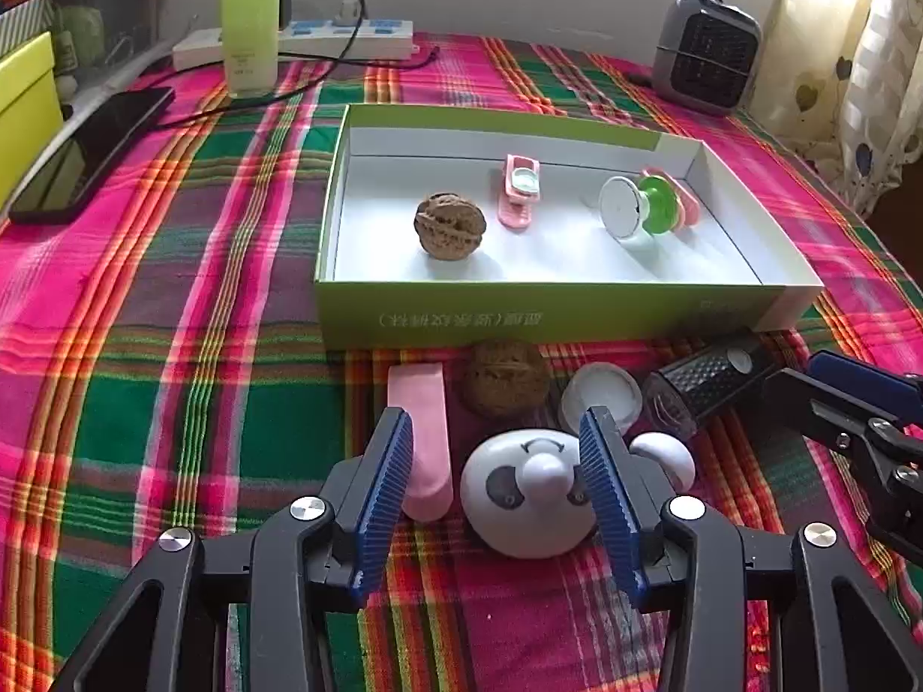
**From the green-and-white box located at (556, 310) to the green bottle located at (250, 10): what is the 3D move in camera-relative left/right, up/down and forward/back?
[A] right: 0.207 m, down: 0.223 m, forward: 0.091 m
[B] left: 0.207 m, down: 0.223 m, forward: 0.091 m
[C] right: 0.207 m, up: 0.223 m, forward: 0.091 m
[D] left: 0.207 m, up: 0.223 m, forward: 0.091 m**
D

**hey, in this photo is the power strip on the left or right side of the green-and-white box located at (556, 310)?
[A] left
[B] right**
A

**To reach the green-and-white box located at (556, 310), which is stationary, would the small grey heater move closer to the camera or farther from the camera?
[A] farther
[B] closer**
B

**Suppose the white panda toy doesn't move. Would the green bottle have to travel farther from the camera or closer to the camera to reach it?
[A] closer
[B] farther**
A

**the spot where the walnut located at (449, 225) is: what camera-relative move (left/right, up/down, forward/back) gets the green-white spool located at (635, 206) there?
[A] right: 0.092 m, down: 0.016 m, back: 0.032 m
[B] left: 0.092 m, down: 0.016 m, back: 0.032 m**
B

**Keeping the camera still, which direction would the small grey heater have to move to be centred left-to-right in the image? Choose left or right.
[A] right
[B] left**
B

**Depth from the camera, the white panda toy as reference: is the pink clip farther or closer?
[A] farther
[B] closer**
A

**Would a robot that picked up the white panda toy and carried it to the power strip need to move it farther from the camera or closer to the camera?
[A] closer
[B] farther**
B

